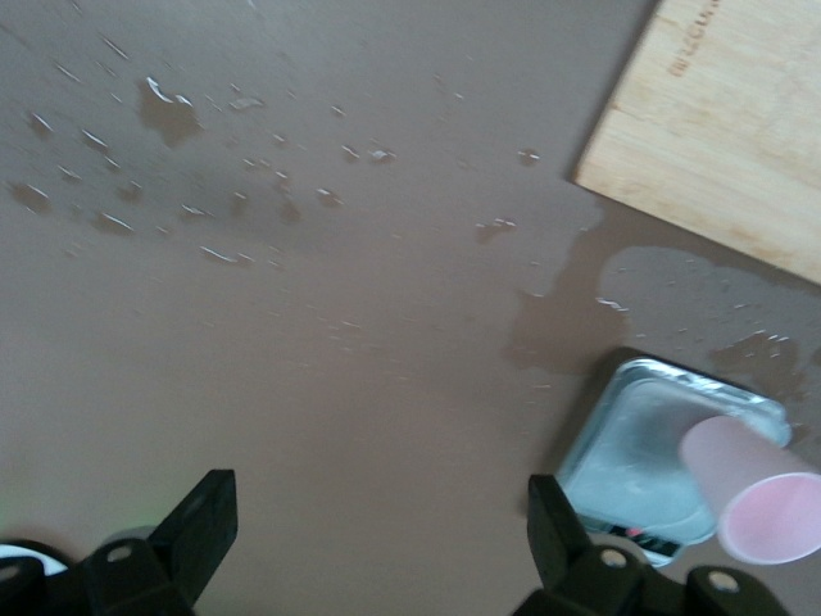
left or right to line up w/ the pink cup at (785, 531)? Right for the pink cup at (785, 531).
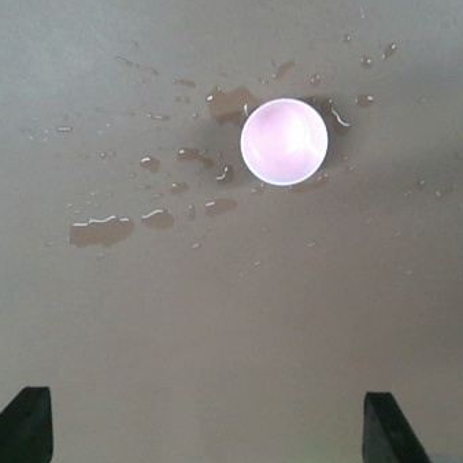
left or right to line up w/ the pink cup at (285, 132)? Right for the pink cup at (285, 132).
